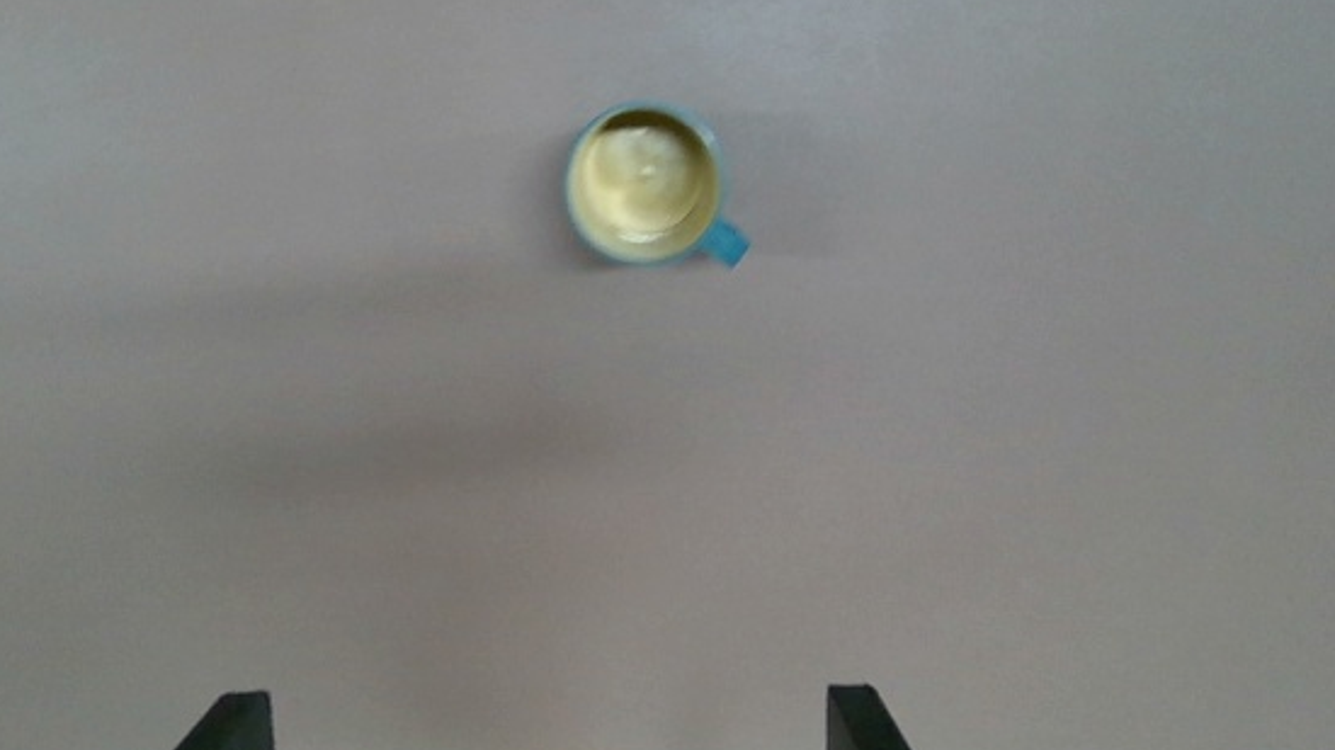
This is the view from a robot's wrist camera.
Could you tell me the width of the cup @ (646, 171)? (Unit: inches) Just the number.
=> 3.8
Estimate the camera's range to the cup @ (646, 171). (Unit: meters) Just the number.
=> 0.568
